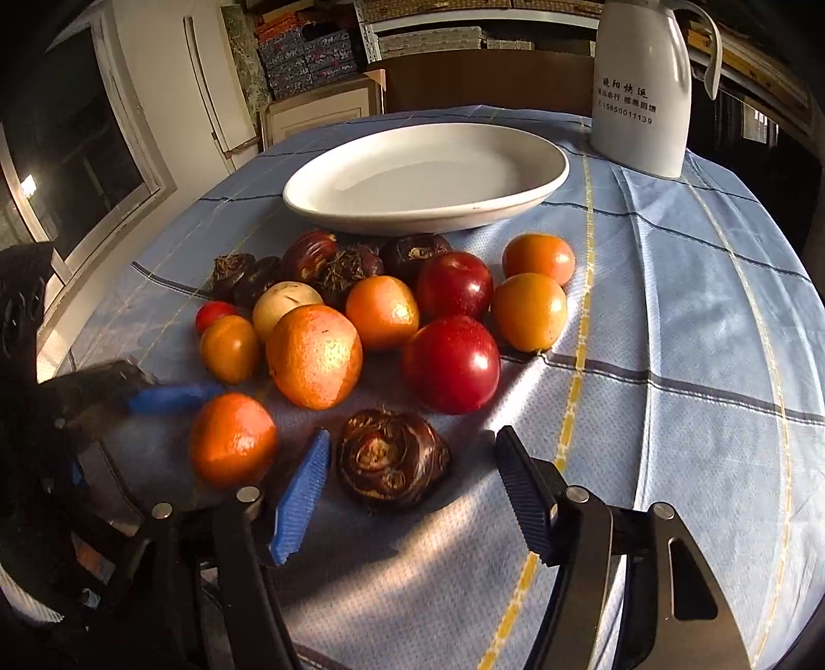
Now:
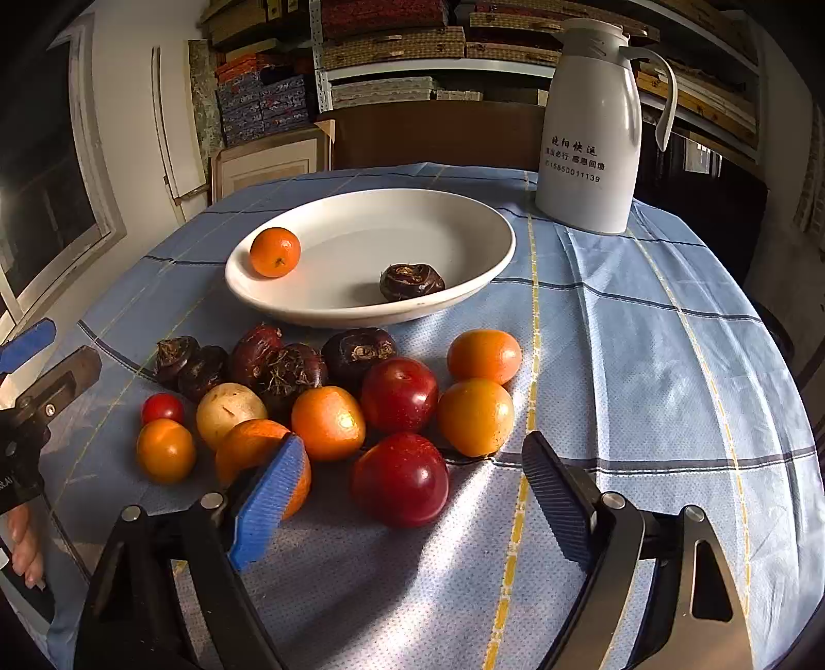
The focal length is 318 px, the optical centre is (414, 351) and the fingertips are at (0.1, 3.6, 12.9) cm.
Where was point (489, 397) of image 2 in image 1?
[543, 290]
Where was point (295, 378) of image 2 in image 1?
[352, 273]
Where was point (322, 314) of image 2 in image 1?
[378, 217]
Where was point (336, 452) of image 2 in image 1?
[390, 336]
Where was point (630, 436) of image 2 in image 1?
[682, 357]
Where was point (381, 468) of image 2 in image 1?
[433, 345]
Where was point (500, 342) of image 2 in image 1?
[555, 246]
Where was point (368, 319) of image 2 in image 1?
[424, 222]
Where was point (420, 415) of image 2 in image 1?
[474, 301]
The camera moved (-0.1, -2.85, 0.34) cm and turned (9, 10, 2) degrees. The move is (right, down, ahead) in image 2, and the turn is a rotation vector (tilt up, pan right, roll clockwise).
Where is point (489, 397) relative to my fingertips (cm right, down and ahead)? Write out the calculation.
Same point in image 1: (543, 290)
Lens distortion: too large to triangulate
Estimated depth ≈ 13.7 cm
Right of the camera = (x − centre x) × depth ÷ focal length = (489 − 414) × 13.7 ÷ 318 = 3.2 cm
Down from the camera = (y − centre y) × depth ÷ focal length = (397 − 351) × 13.7 ÷ 318 = 2.0 cm
Offset = (right, down, depth) − fingertips = (3.2, 2.0, 13.7) − (0.1, 3.6, 12.9) = (3.1, -1.6, 0.8) cm
Between the fingers? maybe
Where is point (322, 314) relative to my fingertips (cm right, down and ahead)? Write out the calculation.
Same point in image 1: (378, 217)
Lens distortion: too large to triangulate
Estimated depth ≈ 17.2 cm
Right of the camera ≈ -5.2 cm
Down from the camera ≈ -2.1 cm
Offset = (right, down, depth) − fingertips = (-5.2, -2.1, 17.2) − (0.1, 3.6, 12.9) = (-5.3, -5.7, 4.3) cm
Between the fingers? no
